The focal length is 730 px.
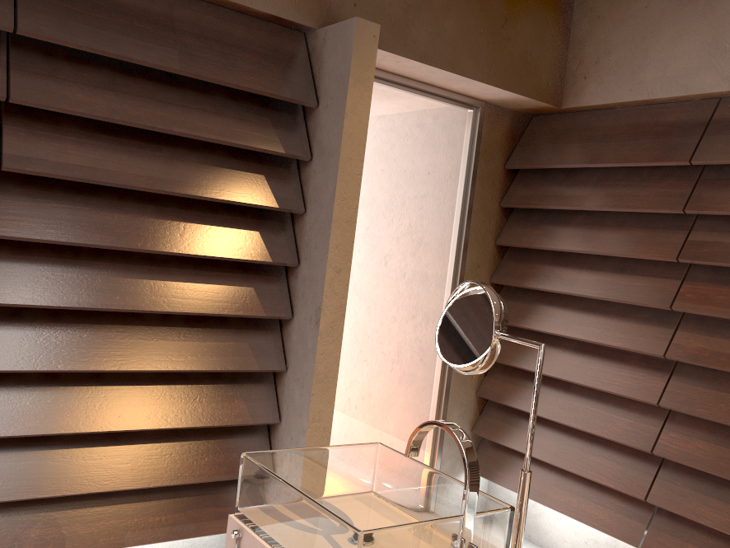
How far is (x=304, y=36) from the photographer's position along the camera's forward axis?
8.90ft

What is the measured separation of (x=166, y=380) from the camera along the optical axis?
2445 mm

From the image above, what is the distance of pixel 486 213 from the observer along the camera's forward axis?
3563 millimetres

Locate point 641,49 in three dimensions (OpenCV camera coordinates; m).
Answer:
(1.18, -0.96, 3.10)

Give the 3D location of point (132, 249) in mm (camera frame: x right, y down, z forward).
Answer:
(-717, -76, 2261)

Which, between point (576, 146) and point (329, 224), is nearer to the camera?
point (329, 224)

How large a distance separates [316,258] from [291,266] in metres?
0.17

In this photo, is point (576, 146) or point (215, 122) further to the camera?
point (576, 146)

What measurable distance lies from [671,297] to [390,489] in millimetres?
1747

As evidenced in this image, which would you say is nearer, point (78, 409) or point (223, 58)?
point (78, 409)

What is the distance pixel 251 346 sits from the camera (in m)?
2.57

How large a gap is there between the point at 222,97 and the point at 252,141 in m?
0.18

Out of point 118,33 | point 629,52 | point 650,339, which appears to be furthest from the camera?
point 629,52

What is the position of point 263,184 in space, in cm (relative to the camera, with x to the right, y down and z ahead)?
(-35, -31, 254)

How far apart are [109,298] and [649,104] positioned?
7.70 ft

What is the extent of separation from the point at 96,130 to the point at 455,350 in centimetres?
142

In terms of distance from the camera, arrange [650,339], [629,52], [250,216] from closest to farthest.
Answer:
[250,216]
[650,339]
[629,52]

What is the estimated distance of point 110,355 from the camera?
227cm

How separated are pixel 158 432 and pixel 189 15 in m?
1.39

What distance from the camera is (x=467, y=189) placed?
3.50 metres

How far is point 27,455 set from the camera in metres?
2.20

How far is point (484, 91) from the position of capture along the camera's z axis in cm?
327

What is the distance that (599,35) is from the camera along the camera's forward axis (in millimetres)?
3284
